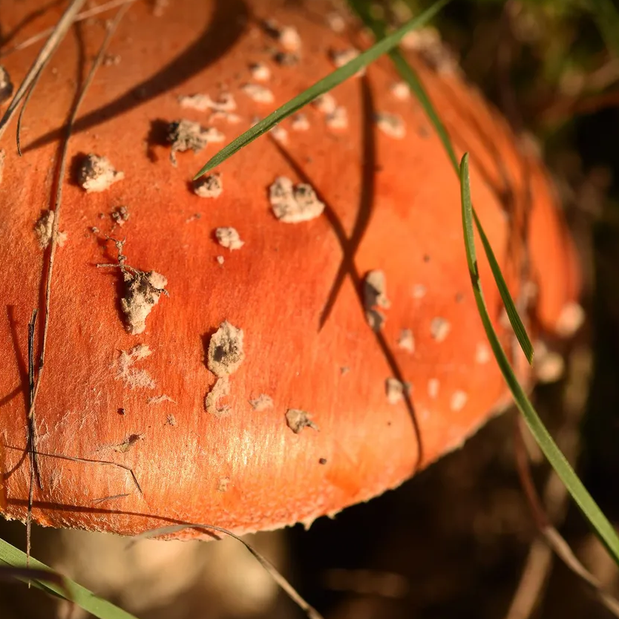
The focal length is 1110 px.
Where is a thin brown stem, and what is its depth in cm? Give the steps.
Pixel: (53, 263)
Edges: (26, 560), (125, 5)
Size in the image = √((125 - 26)² + (560 - 5)²) = 564 px
Physical size ≈ 7.3 cm
Distance = focal length · physical size / size in the image = 1110 · 7.3 / 564 = 14.4 cm
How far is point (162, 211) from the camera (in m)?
0.14
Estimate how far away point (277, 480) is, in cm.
14.1
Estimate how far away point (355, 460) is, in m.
0.15
